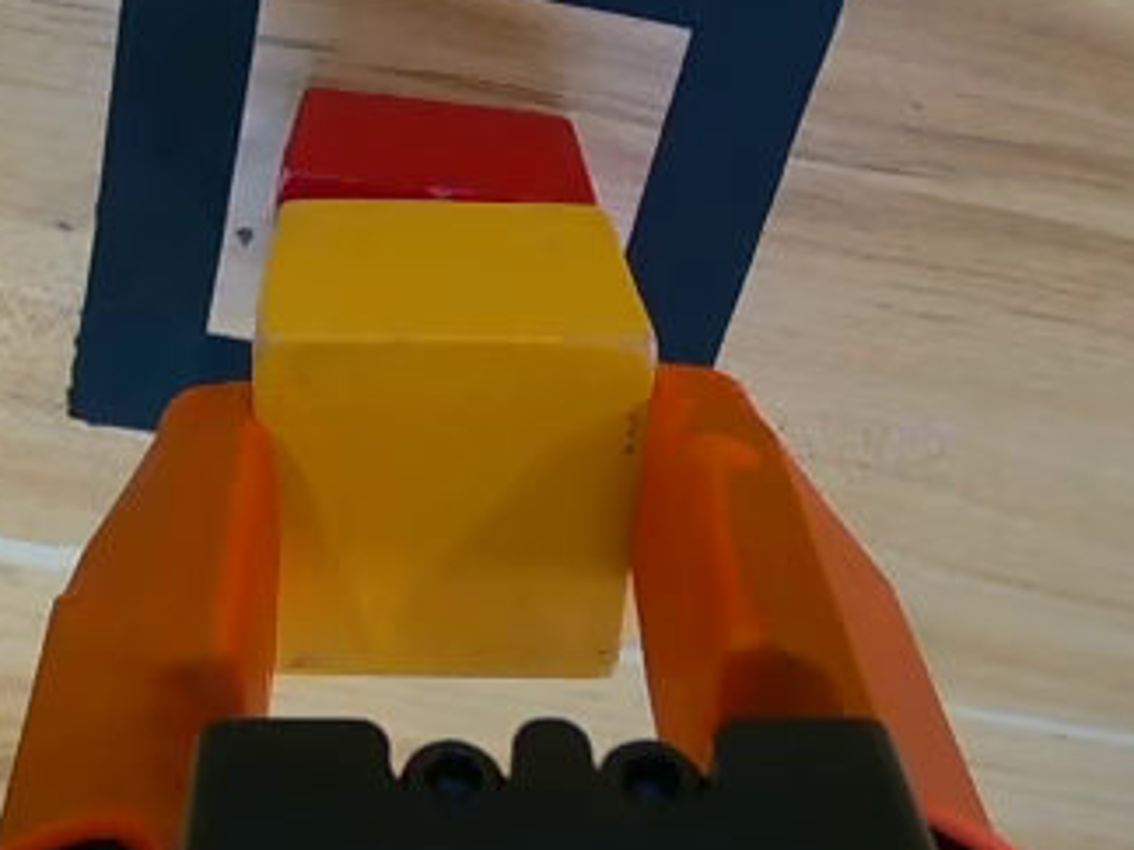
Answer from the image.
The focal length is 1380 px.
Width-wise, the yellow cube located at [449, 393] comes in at 4 centimetres.
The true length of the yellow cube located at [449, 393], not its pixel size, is 5 centimetres.
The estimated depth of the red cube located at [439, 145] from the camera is 19 centimetres.
